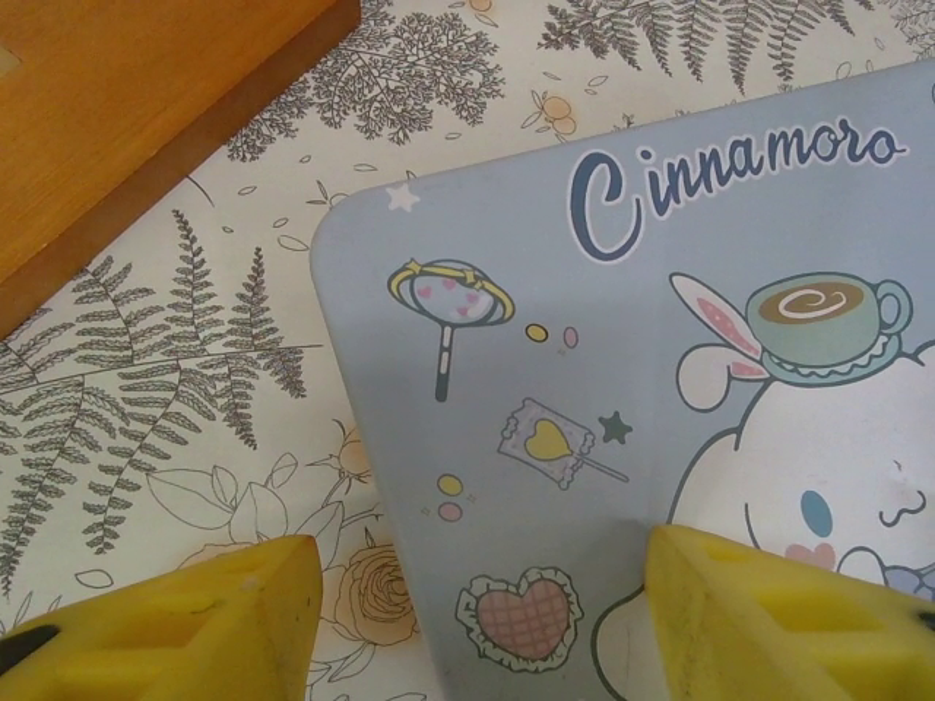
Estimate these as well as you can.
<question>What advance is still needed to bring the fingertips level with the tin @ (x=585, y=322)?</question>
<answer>roughly 3 centimetres</answer>
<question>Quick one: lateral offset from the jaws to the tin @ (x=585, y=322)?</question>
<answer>2 centimetres right</answer>
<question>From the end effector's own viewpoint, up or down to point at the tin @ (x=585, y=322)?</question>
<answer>up</answer>
